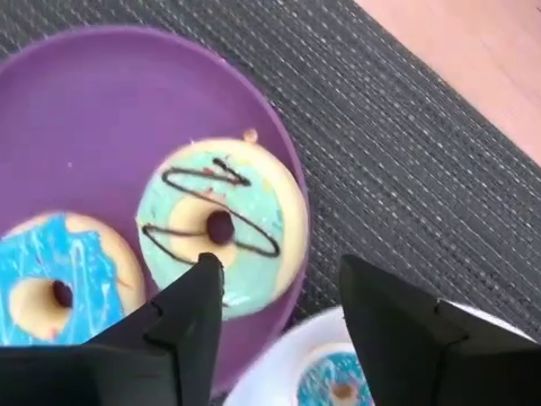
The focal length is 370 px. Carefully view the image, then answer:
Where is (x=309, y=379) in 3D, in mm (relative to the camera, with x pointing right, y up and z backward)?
(19, -88, -183)

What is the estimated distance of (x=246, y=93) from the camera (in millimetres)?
175

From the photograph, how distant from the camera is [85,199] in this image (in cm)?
19.5

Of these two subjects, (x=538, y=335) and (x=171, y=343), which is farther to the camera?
(x=538, y=335)

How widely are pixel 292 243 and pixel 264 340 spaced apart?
55 millimetres

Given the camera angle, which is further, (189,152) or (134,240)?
(134,240)

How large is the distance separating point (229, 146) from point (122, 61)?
0.264ft

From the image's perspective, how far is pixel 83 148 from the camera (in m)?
0.195

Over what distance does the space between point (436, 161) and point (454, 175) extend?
12mm

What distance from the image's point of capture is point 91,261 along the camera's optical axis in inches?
6.56

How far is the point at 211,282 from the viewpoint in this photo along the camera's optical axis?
0.084 metres

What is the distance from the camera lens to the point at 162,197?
165 millimetres

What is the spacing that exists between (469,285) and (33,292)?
0.223 meters

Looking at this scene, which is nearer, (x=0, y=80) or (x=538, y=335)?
(x=0, y=80)

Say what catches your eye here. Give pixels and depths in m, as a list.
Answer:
- cyan donut (54, 294): 0.179 m
- chocolate squiggle (255, 224): 0.154 m

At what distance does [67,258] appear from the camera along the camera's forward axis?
6.56 inches

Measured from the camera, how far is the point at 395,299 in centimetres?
7.7

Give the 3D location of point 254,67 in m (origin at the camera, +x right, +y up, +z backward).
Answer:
(-0.009, 0.074, -0.201)
